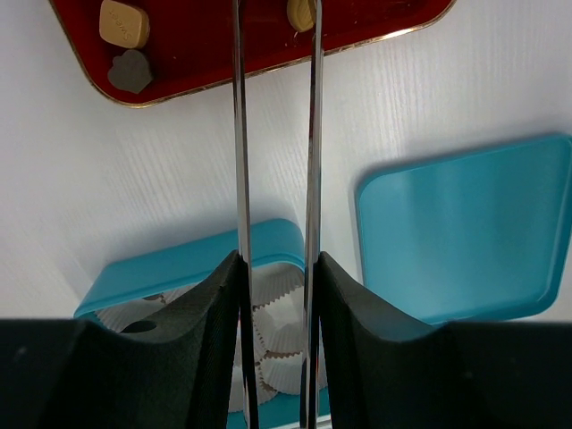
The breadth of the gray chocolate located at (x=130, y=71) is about 2.7 cm.
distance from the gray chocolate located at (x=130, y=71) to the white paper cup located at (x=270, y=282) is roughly 18.7 cm
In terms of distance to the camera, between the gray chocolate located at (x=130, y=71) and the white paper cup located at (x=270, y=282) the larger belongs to the white paper cup.
